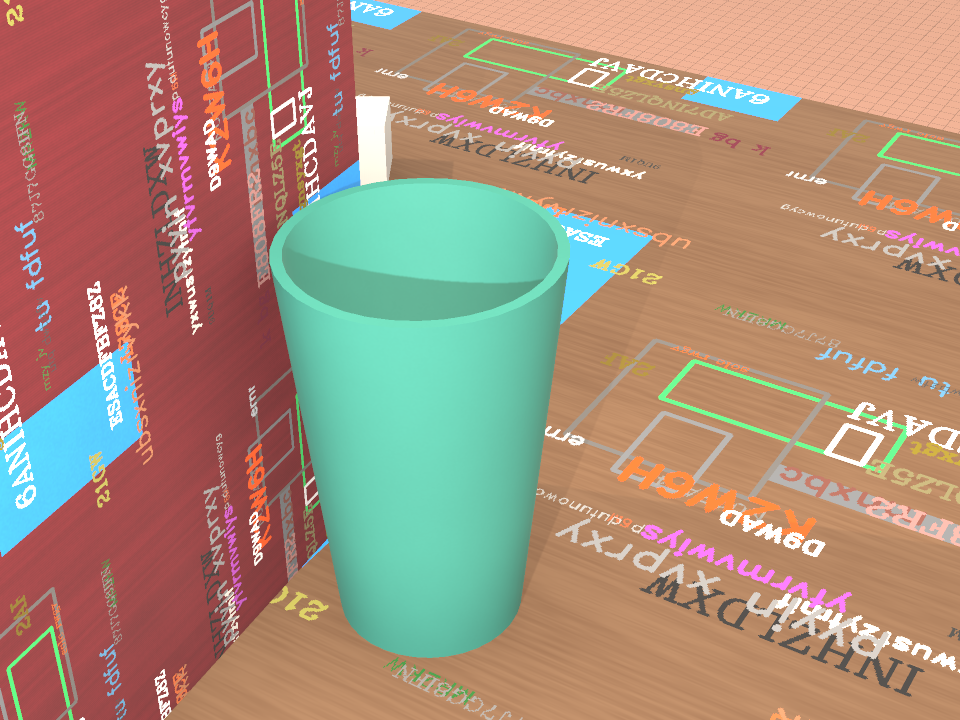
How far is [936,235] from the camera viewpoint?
23.78 inches

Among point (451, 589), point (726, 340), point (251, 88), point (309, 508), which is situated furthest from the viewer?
point (726, 340)

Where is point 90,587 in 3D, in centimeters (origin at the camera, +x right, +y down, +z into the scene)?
(-8.9, 5.2, 35.2)

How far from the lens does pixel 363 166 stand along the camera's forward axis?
0.634 m

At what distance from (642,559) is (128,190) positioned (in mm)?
194

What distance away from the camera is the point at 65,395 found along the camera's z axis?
0.326 m

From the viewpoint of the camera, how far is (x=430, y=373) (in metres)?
0.352

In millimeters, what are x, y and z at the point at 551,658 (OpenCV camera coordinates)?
(19, 80, 414)

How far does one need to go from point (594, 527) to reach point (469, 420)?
10.8 cm

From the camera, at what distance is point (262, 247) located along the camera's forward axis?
1.252 feet

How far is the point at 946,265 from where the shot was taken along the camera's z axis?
23.02 inches

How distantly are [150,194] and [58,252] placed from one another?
3.0 centimetres

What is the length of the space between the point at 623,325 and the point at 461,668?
0.584 ft

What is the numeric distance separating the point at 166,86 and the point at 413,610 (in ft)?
0.498

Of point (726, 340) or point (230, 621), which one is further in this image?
point (726, 340)

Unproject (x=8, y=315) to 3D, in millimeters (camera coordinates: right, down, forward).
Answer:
(-93, -9, 303)

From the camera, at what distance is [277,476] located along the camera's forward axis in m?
0.418

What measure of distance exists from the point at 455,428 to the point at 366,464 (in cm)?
2.5

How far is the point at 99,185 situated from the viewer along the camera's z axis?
0.319 m

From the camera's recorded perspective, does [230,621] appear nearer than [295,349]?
No

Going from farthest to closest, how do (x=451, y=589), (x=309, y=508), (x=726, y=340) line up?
(x=726, y=340) → (x=309, y=508) → (x=451, y=589)

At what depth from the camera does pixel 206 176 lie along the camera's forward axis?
35.2cm

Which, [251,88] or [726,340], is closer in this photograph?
[251,88]
